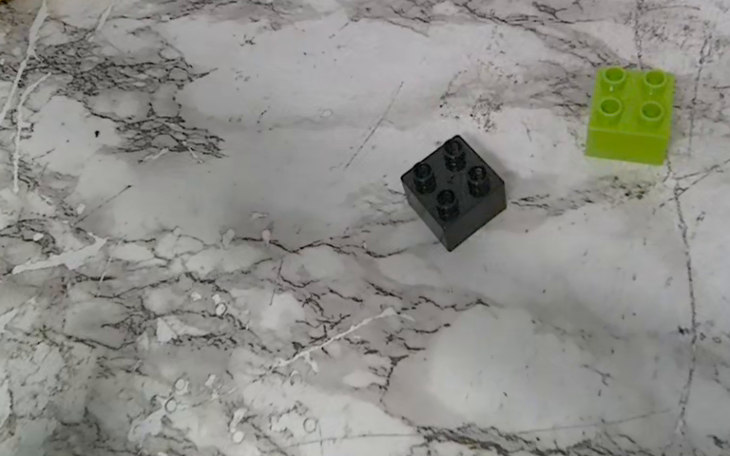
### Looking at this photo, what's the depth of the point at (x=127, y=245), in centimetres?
Somewhere near 31.3 cm.

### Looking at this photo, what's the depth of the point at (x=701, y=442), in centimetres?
Somewhere near 21.6 cm.

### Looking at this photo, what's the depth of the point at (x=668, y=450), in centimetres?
Somewhere near 21.8 cm.

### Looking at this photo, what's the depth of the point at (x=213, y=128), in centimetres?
Somewhere near 33.6 cm.

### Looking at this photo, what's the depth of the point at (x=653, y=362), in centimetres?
Somewhere near 23.1 cm.

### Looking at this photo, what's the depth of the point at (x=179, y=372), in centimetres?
Somewhere near 27.5 cm.

